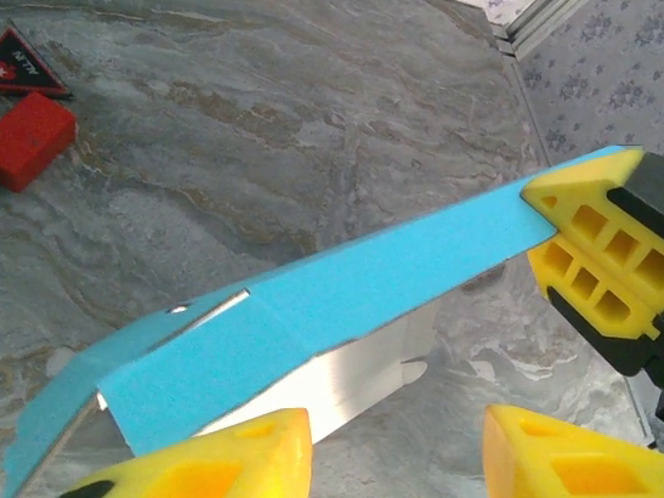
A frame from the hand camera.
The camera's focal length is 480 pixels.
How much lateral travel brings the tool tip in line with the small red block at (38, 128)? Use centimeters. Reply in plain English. The lateral shift required before the jaws line up with the small red block at (38, 128) is 24.0 centimeters left.
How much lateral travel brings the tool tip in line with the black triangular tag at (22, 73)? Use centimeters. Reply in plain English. The lateral shift required before the jaws line up with the black triangular tag at (22, 73) is 27.1 centimeters left.
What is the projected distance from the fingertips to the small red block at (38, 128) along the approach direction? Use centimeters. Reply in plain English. To be level with the small red block at (38, 128), the gripper must still advance 25.0 centimeters.
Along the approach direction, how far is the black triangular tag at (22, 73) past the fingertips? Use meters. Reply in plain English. The forward distance from the fingertips along the gripper's axis to the black triangular tag at (22, 73) is 0.294 meters.
